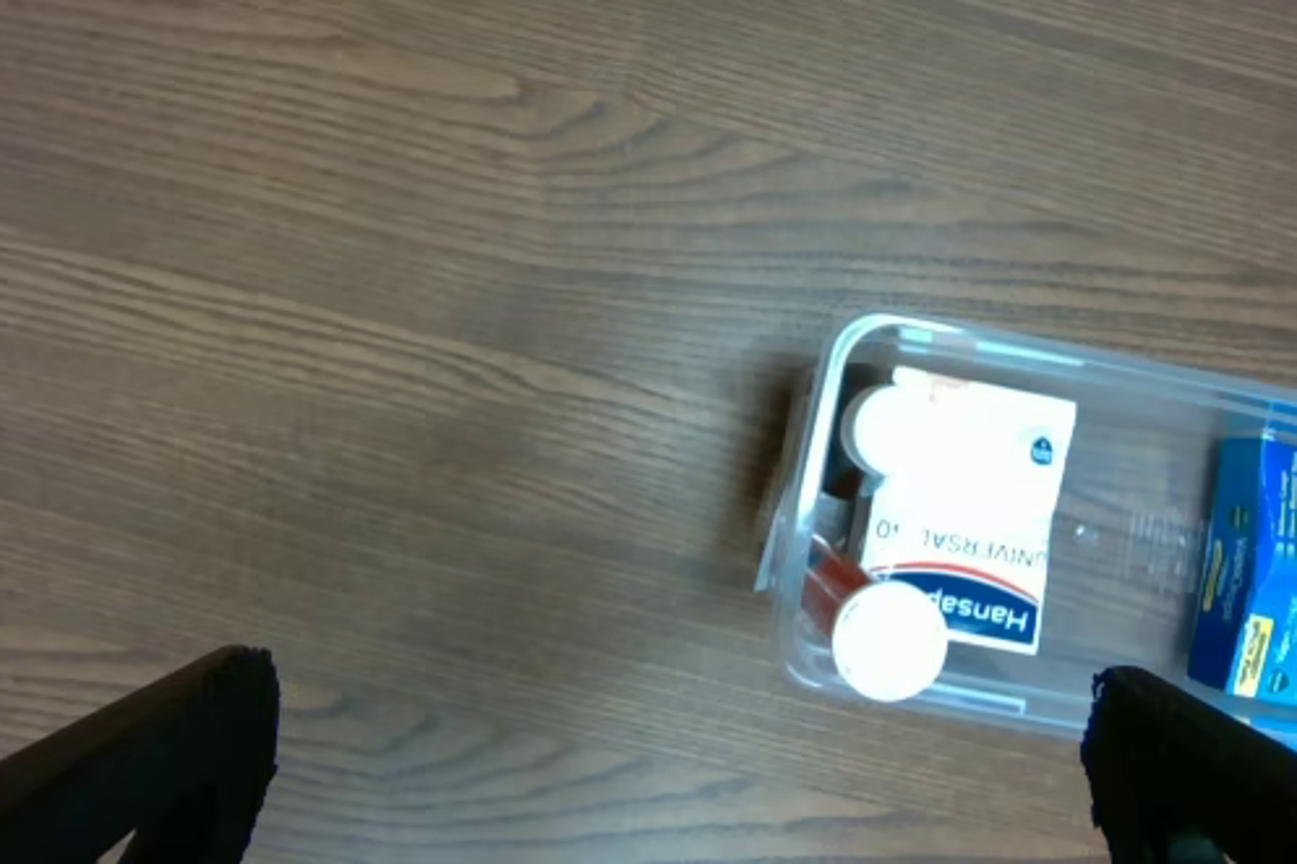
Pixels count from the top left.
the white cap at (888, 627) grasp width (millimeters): 33
